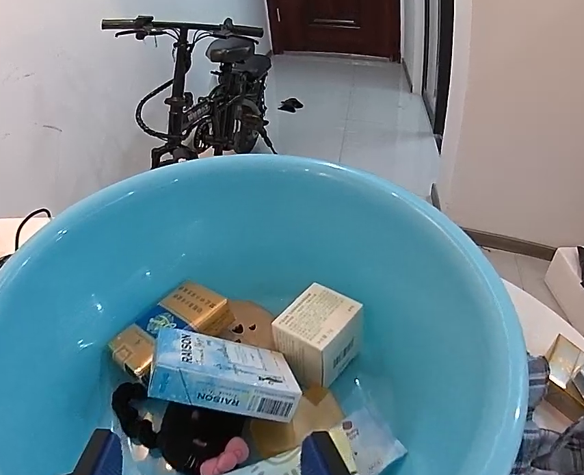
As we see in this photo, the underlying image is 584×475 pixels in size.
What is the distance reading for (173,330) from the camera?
255mm

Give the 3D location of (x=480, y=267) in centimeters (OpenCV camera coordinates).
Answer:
(10.6, 1.1, 22.0)

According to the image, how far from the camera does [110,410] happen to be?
10.33 inches

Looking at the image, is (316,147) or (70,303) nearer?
(70,303)

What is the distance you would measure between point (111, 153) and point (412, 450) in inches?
61.23

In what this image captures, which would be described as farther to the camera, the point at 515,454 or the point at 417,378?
the point at 417,378

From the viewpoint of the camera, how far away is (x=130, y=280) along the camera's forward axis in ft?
0.991

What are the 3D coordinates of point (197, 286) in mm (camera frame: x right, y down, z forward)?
(-72, 37, 315)

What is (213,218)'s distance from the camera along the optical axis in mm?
319

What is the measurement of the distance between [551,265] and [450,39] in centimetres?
131.6

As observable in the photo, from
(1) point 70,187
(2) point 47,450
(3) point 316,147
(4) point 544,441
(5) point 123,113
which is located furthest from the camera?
(3) point 316,147

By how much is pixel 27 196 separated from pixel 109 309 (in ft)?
3.379

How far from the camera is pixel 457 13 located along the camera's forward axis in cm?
123.6

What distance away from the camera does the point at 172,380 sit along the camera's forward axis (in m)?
0.209

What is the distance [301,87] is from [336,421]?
3072 millimetres

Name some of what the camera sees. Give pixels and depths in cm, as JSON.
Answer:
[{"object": "blue basin", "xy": [468, 311], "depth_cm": 21.2}]

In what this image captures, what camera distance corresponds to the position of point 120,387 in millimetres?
267

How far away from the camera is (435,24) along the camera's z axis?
2276 millimetres
